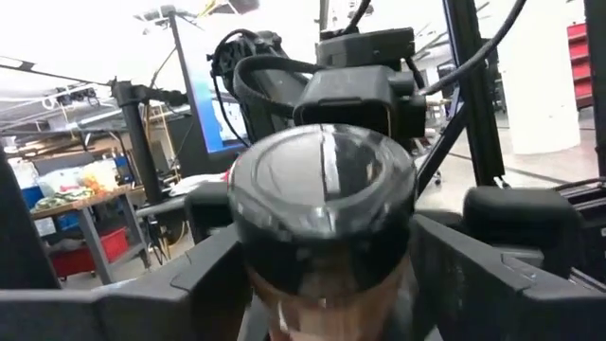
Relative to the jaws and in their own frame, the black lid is 6 mm left, 26 mm up and 27 mm back.
